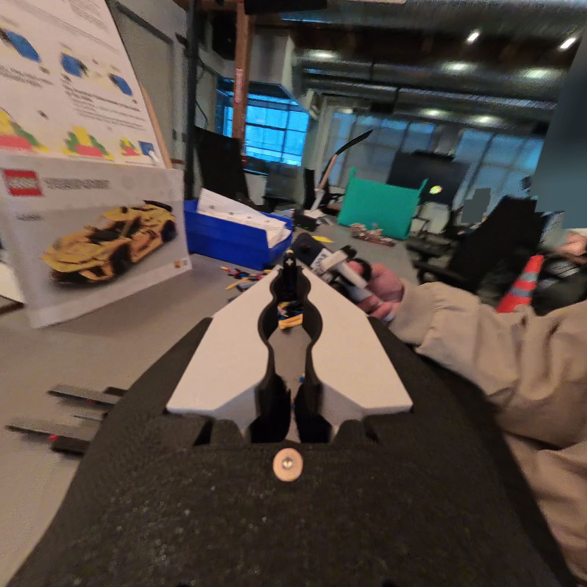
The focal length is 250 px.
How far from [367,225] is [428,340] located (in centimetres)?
117.3

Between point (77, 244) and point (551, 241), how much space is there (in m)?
4.65

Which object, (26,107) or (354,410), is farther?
(26,107)

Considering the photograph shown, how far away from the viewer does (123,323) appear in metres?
0.34

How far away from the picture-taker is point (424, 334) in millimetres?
356

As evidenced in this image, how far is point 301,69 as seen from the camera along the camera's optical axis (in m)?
4.77

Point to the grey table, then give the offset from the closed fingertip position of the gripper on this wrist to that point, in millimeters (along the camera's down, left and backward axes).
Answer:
[95, 349], offset (80, 230, -133)

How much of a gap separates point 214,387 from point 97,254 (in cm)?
37.1

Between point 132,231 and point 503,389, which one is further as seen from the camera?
point 132,231

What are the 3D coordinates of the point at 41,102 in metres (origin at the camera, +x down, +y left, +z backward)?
(-0.239, 0.315, -0.308)

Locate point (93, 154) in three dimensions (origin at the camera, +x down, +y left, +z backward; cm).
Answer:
(-20.2, 29.2, -35.8)

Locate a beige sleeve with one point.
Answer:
(476, 349)

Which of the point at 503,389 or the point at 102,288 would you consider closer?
the point at 503,389

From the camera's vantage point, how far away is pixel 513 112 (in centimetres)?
413.5

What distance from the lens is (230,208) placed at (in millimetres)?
719

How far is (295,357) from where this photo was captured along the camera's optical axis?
338 mm

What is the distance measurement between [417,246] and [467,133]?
5445mm

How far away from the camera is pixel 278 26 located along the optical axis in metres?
4.01

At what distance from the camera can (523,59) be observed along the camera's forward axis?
3408 millimetres
